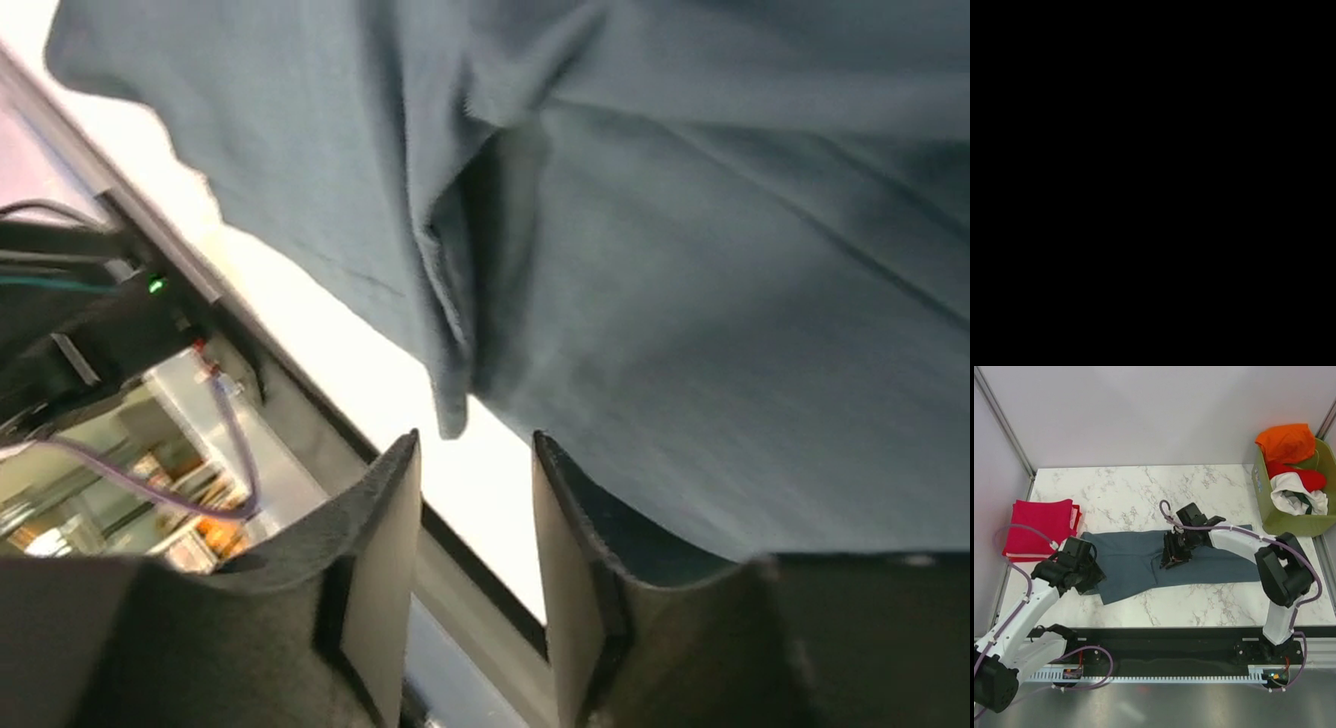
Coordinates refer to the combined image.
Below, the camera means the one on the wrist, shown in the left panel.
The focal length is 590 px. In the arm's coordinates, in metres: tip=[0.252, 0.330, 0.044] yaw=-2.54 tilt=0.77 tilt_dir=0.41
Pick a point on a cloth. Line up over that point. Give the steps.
Cloth: at (681, 228)
Going straight down, the gripper lands at: (552, 384)
Offset right in the picture ~ 0.027 m
Offset up in the picture ~ 0.061 m
Picture right, in the arm's axes = (cos(yaw), sin(yaw)) = (cos(-2.54), sin(-2.54)) = (-0.824, -0.566)
Picture up, in the arm's axes = (-sin(yaw), cos(yaw)) = (0.566, -0.824)
Move = offset right * picture right + offset up * picture up = 0.027 * (-0.824, -0.566) + 0.061 * (0.566, -0.824) = (0.012, -0.066) m
Goal = tip + move = (0.252, 0.330) + (0.012, -0.066) = (0.264, 0.264) m
Distance to move = sqrt(0.012**2 + (-0.066)**2) = 0.067 m
Lined up before moving (within 0.02 m)? 0.067 >= 0.02, so no
